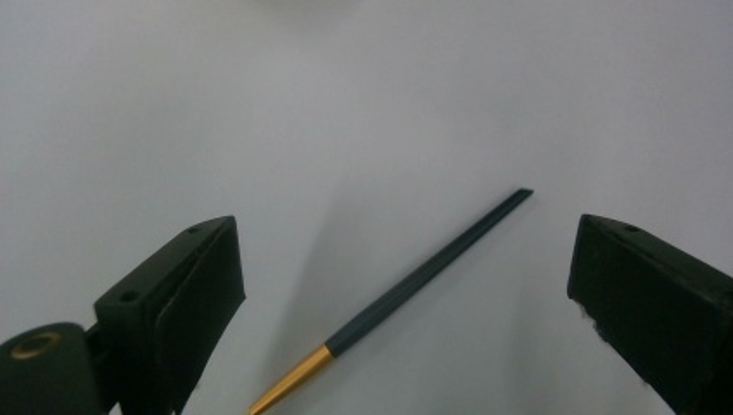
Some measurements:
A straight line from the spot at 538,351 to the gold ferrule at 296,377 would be 4 inches long.
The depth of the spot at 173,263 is 3 inches.
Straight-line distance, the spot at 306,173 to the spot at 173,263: 4 inches.
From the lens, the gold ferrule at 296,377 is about 6 inches away.
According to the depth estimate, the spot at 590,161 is 7 inches from the camera.
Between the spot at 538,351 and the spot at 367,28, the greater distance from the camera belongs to the spot at 367,28.
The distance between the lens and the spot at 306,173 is 7 inches.
